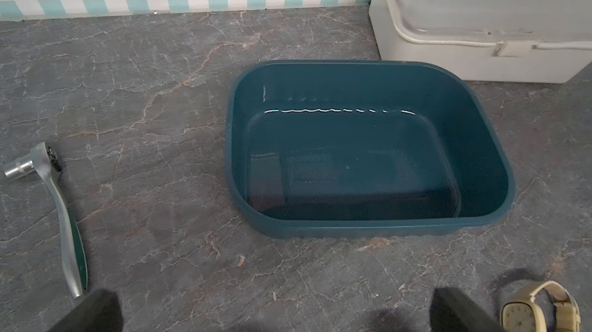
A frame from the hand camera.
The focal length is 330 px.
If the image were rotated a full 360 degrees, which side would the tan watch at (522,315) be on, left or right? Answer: right
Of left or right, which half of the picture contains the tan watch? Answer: right
